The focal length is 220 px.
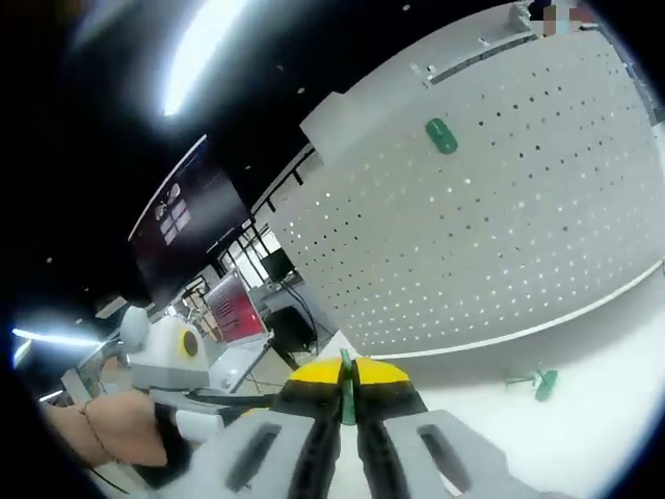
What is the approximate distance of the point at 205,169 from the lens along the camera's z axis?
53.2 cm

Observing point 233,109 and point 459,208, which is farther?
point 233,109

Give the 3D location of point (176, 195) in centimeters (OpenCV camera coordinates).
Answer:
(-56.1, -19.7, 54.8)

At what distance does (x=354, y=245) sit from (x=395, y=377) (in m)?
0.26

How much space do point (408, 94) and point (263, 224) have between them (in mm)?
4267

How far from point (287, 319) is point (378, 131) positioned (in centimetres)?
257.6

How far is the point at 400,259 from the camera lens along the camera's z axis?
310 millimetres

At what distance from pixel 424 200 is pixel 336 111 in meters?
2.92

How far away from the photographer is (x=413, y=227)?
278 millimetres

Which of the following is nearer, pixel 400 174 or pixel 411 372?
pixel 400 174

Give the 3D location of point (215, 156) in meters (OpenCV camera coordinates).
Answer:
(-0.390, -0.296, 0.527)

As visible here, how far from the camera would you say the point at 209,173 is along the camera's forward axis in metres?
0.53

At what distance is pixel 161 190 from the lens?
1.792ft

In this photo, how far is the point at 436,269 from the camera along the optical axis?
0.942 feet

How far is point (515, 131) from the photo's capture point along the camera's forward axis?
0.16m

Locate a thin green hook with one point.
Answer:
[346,393]

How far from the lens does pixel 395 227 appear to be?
0.29 m
